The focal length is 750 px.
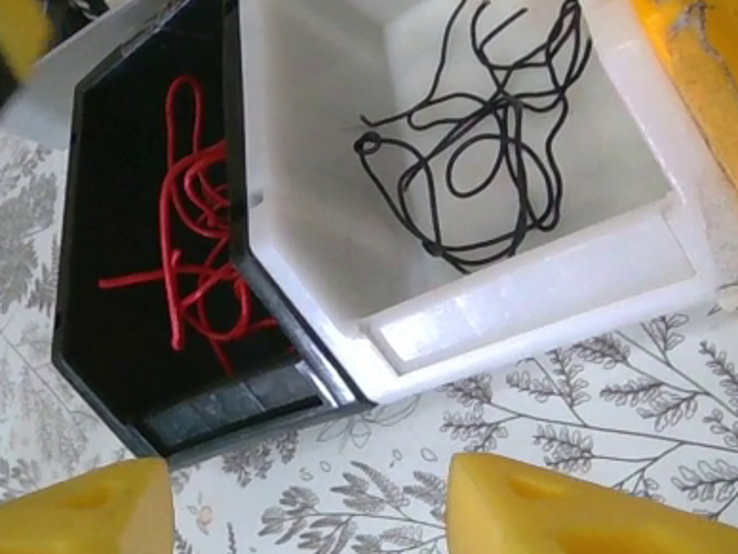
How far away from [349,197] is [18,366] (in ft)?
1.070

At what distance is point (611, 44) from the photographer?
0.161m

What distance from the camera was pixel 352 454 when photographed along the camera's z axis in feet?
0.927

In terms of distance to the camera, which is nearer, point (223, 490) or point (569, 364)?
point (569, 364)

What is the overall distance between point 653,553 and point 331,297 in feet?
0.527

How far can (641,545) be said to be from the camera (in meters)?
0.076

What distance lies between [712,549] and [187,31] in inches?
11.05

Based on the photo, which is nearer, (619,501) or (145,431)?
(619,501)

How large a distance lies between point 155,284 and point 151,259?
0.072ft

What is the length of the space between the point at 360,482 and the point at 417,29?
17.9 centimetres

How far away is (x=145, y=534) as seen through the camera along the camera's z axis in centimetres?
8.1

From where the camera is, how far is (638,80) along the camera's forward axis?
0.161m

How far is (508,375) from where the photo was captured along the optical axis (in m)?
0.249

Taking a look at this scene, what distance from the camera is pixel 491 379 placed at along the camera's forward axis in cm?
25.3

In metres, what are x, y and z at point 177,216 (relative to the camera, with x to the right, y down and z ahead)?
(-0.085, -0.027, 0.323)

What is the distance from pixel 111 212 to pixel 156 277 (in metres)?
0.055

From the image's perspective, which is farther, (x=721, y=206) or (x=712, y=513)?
(x=712, y=513)

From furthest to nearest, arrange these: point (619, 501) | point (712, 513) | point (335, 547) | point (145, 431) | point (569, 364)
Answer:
point (145, 431)
point (335, 547)
point (569, 364)
point (712, 513)
point (619, 501)

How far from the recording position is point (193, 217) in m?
0.321

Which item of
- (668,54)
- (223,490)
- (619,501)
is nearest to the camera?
(619,501)

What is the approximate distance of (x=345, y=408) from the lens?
23.9cm

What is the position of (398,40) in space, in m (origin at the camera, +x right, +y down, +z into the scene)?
(0.012, -0.099, 0.307)

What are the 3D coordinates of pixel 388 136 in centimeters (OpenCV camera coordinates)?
(0.8, -5.7, 30.1)
